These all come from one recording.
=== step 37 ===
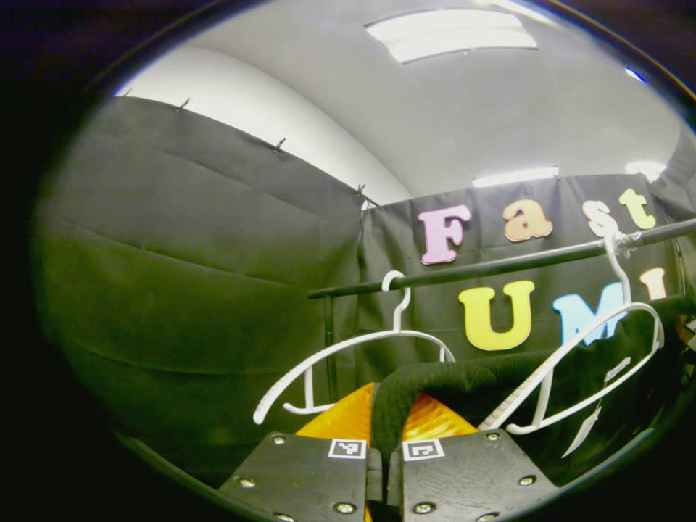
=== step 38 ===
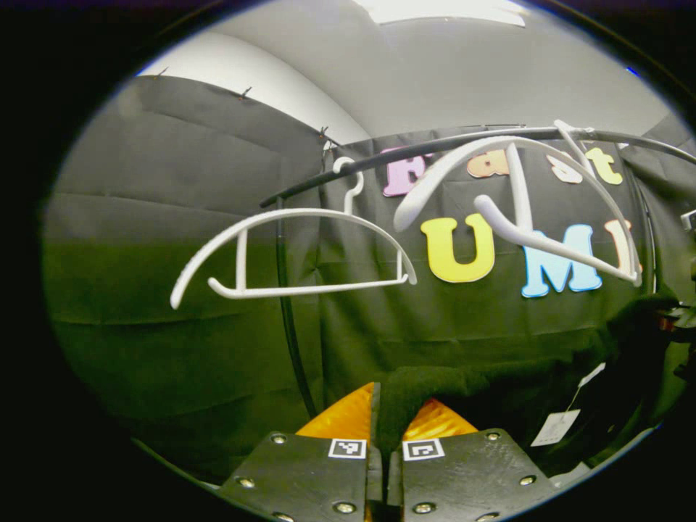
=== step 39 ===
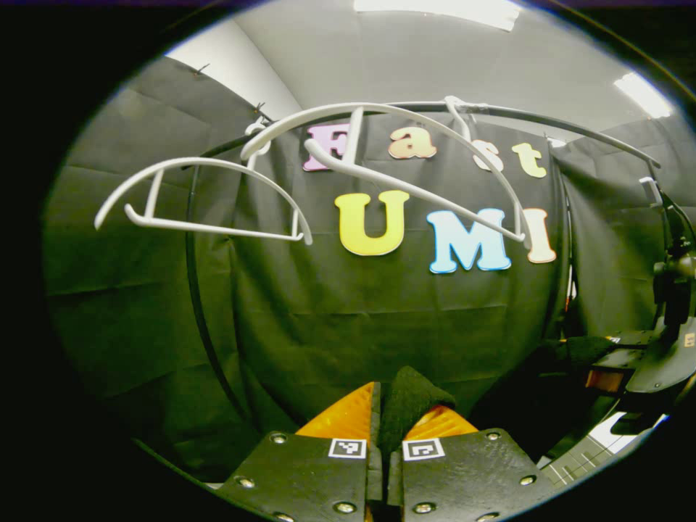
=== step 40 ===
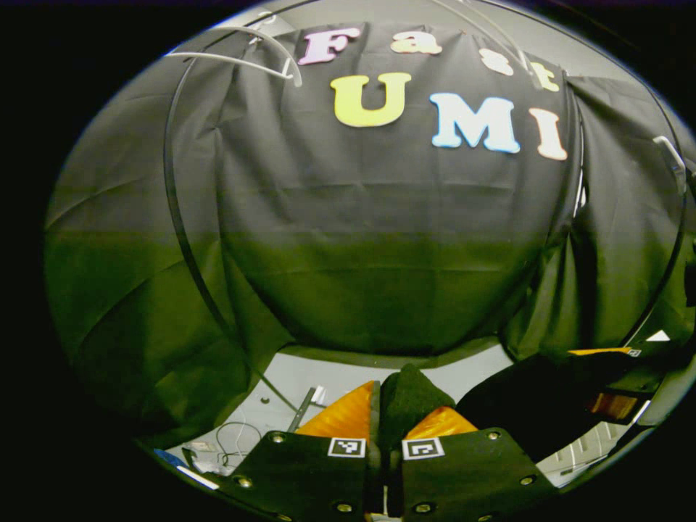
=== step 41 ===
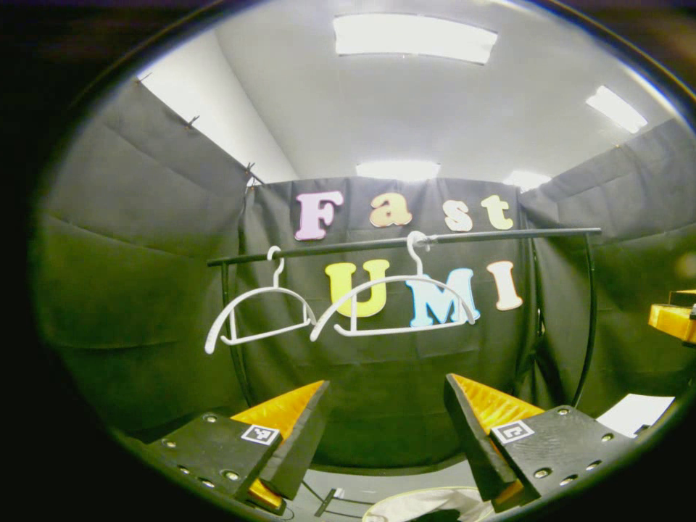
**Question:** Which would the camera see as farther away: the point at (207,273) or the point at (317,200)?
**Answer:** the point at (317,200)

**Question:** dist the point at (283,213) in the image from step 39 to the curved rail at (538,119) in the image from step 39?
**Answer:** 39.7 inches

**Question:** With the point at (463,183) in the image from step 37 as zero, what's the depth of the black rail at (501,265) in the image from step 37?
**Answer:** -95.8 inches

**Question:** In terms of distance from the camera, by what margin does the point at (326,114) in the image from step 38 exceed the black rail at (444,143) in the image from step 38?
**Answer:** 61.6 inches

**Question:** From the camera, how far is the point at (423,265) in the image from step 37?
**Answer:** 43.0 inches

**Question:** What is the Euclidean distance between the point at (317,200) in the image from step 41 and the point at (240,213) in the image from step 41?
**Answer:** 19.4 inches

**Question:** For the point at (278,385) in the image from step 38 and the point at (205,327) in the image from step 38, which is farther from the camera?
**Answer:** the point at (278,385) in the image from step 38

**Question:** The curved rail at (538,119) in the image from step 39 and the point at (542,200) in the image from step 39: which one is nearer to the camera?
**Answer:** the curved rail at (538,119) in the image from step 39

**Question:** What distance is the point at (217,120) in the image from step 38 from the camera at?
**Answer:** 28.4 inches

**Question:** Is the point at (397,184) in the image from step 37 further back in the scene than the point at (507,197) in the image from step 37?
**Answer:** yep

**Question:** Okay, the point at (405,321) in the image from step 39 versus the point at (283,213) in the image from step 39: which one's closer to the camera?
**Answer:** the point at (405,321) in the image from step 39

